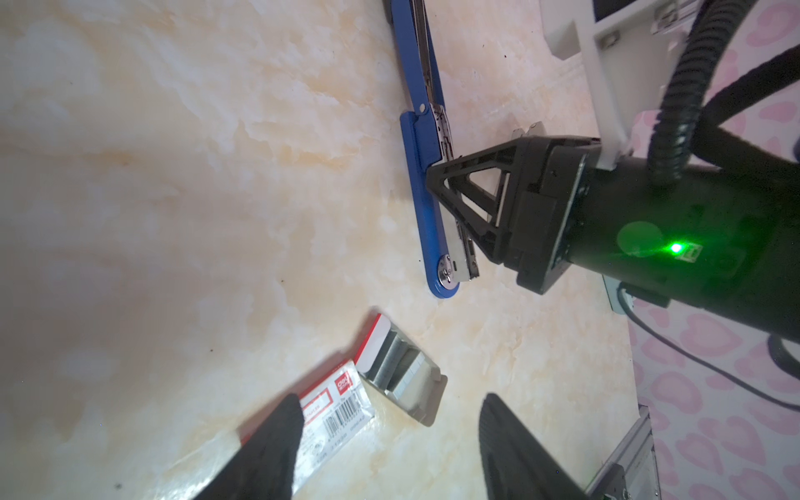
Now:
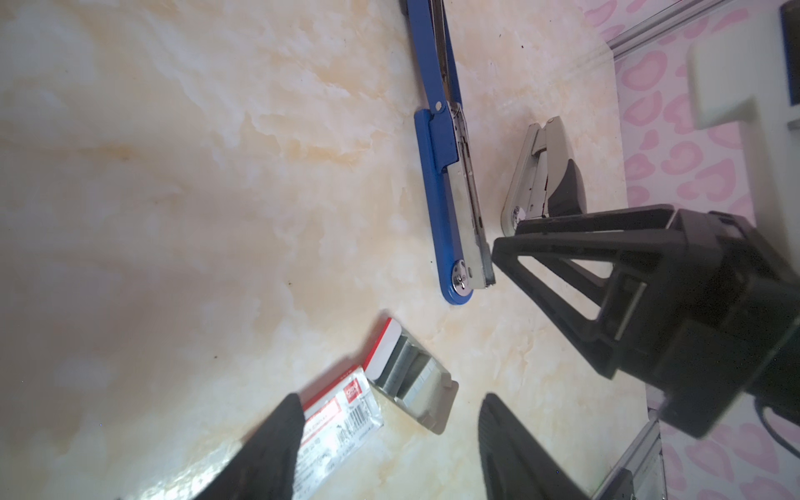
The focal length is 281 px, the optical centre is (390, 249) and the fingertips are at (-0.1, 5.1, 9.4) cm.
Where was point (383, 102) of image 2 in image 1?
[371, 109]
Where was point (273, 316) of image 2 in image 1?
[266, 312]
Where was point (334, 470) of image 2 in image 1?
[327, 460]
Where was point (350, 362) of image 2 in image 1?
[341, 356]
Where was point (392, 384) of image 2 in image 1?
[382, 377]
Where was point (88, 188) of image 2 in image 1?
[90, 191]
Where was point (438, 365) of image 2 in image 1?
[427, 359]
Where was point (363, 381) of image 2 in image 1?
[353, 374]
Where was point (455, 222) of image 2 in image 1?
[440, 220]
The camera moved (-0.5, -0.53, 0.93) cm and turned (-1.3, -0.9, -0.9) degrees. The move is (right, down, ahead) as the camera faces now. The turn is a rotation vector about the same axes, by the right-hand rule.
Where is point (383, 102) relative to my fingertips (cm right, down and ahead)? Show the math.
Same point in image 1: (371, 109)
Lens distortion: small
With the camera's turn undone = (371, 109) rotated by (1.3, 0.9, 0.9) degrees = (378, 101)
Parallax in x = 378 - 383 = -5 px, too small to triangulate
Depth by eye: about 21.0 cm
Right of the camera: about -0.5 cm
Down from the camera: about -10.3 cm
From the fingertips = (right, down, depth) - fingertips = (-0.5, -10.3, 21.0) - (-0.1, 5.1, 9.4) = (-0.4, -15.4, 11.6) cm
Would closing now pinch that exact spot? no
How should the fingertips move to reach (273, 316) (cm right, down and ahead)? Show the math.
Same point in image 1: (266, 312)
Lens distortion: small
With the camera's turn undone = (266, 312) rotated by (1.3, 0.9, 0.9) degrees = (271, 303)
Parallax in y = 303 - 316 = -13 px
Pixels from centre = 303 - 249 = 54 px
Depth = (focal length * move down - pixels from centre * move ahead) / parallax = (281 * (-0.53) - 54 * 0.93) / (-13) = (-148.93 - 50.22) / (-13) = -199.15 / (-13) = 15.3 cm
Right of the camera: about -6.3 cm
Down from the camera: about 3.4 cm
From the fingertips = (right, down, depth) - fingertips = (-6.3, 3.4, 15.3) - (-0.1, 5.1, 9.4) = (-6.2, -1.7, 5.9) cm
Would closing now pinch that exact spot? no
